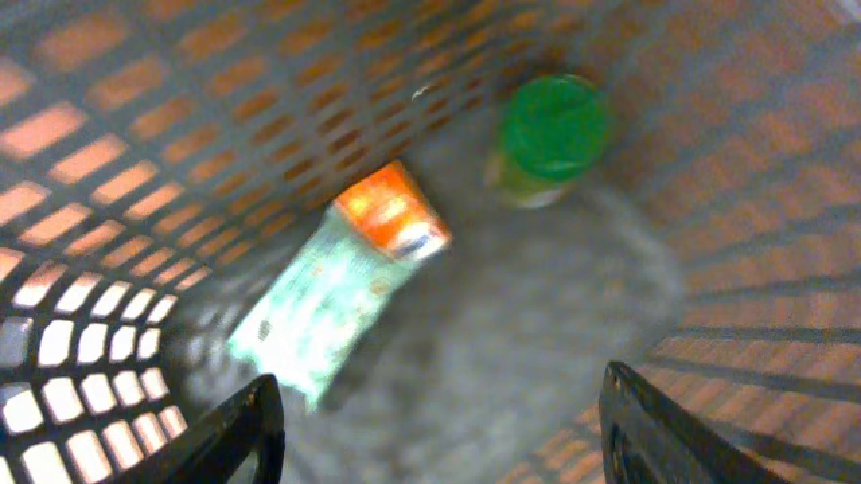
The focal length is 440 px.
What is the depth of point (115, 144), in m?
0.178
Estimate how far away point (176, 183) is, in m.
0.219
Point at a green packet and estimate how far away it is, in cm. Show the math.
Pixel: (300, 330)
Edge pixels: (281, 274), (362, 334)
Apparent size = sqrt((362 - 281)^2 + (334 - 274)^2) = 101 px
Actual size: about 7.1 cm
Depth = focal length * actual size / apparent size = 440 * 7.1 / 101 = 30.9 cm
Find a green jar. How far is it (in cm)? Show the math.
Pixel: (554, 135)
Edge pixels: (507, 102), (580, 172)
Apparent size = sqrt((580 - 507)^2 + (172 - 102)^2) = 101 px
Actual size: about 6.4 cm
Depth = focal length * actual size / apparent size = 440 * 6.4 / 101 = 27.9 cm
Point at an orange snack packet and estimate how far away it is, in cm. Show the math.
Pixel: (384, 207)
Edge pixels: (363, 179), (420, 259)
Apparent size = sqrt((420 - 363)^2 + (259 - 179)^2) = 98 px
Actual size: about 7.3 cm
Depth = focal length * actual size / apparent size = 440 * 7.3 / 98 = 32.8 cm
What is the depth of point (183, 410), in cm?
30.3
